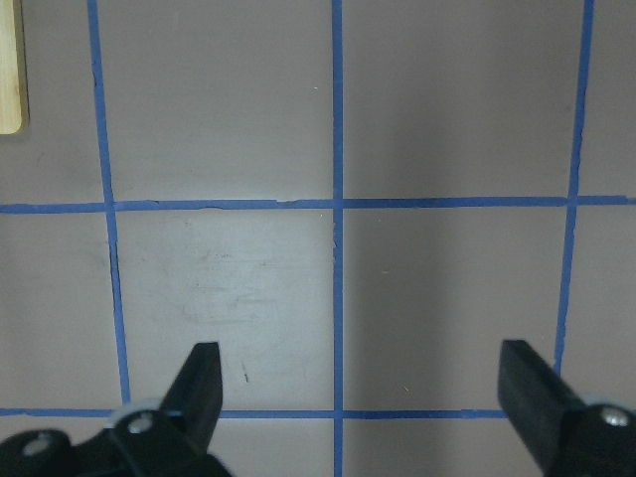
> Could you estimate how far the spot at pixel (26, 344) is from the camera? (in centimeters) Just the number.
51.4
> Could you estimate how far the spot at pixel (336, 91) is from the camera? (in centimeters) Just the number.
45.9
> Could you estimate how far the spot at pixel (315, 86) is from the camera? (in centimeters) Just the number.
45.9
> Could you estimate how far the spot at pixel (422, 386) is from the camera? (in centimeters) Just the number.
51.2
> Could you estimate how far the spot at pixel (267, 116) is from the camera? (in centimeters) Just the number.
46.5
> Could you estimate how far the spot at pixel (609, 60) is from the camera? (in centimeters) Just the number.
44.8
